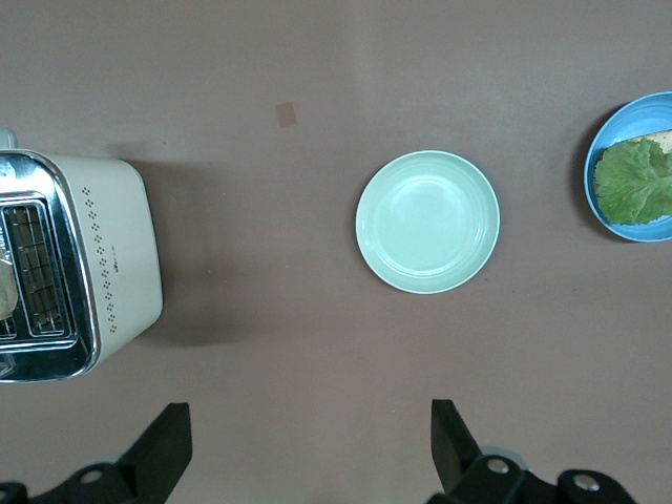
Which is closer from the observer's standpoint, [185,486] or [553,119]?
[553,119]

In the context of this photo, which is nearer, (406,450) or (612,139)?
(612,139)

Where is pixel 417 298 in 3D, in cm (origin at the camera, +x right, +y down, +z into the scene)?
(11.6, 6.3, 60.6)

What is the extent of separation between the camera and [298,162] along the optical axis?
572mm

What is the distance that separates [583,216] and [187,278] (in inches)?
23.01

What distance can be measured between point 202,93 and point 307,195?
20.0 centimetres

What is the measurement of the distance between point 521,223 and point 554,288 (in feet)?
0.369

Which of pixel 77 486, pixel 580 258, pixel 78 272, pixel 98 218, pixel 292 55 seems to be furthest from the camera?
pixel 580 258

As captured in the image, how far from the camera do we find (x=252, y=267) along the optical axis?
0.601 m

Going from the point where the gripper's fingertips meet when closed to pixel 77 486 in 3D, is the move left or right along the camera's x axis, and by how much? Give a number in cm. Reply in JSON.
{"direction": "left", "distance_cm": 5.4}

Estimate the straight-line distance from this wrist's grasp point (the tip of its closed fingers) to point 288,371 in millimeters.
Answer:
486

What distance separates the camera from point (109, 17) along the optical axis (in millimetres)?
540

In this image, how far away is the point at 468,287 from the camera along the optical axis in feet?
1.972

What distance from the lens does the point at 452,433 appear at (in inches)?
4.85

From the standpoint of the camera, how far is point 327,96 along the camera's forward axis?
55.5 centimetres

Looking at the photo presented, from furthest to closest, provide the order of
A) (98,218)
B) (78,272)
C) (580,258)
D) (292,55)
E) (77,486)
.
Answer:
(580,258) → (292,55) → (98,218) → (78,272) → (77,486)

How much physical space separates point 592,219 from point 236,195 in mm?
512

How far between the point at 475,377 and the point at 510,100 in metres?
0.408

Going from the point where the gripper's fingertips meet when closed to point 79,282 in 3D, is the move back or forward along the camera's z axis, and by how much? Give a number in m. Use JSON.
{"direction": "forward", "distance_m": 0.258}

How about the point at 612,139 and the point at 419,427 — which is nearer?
the point at 612,139

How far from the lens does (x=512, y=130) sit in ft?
1.835

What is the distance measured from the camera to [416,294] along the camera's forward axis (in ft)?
1.984

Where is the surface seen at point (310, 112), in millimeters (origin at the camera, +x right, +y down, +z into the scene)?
(-40, -198, 559)

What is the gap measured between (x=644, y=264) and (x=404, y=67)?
44.8 cm

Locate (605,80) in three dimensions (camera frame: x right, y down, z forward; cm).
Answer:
(36.0, -23.8, 54.5)

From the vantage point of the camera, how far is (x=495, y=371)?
625 mm

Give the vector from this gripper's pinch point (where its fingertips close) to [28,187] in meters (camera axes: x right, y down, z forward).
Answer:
(-0.297, -0.131, 0.235)
